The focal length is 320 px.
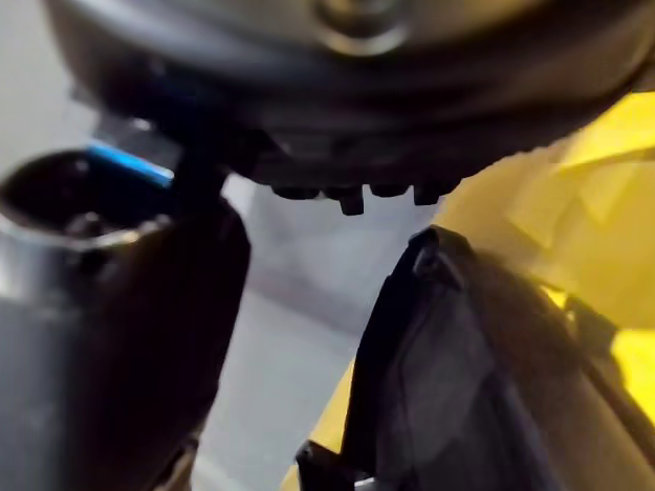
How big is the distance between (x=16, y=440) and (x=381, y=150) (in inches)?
2.98

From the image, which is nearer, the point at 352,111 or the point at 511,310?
the point at 352,111

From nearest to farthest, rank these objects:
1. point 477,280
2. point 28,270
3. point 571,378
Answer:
point 28,270
point 571,378
point 477,280

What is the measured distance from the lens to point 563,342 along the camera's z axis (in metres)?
0.082

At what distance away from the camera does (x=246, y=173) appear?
0.068 metres

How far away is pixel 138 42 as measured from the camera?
0.046 meters

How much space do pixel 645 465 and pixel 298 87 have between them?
0.093m

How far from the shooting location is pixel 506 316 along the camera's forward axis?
8.6cm

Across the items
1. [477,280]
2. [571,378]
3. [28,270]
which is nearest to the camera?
[28,270]

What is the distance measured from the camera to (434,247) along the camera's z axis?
121 mm

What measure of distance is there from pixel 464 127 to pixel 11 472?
9.1cm

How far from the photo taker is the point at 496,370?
0.070 meters

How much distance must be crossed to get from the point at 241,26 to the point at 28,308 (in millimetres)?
47

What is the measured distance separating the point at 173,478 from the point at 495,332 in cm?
8.3

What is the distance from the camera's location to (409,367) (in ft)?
0.380

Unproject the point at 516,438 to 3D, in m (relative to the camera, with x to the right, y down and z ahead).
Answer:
(0.037, 0.037, 0.060)

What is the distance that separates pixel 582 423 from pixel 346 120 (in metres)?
0.074

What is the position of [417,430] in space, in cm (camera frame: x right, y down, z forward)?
(2.8, 5.8, 9.7)

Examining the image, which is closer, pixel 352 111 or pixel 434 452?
pixel 352 111

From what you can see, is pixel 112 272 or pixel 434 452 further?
pixel 434 452

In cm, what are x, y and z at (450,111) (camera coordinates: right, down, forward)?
(2.1, -2.2, 5.3)

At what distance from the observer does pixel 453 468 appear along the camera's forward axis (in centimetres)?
7.7

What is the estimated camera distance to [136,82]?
0.050m
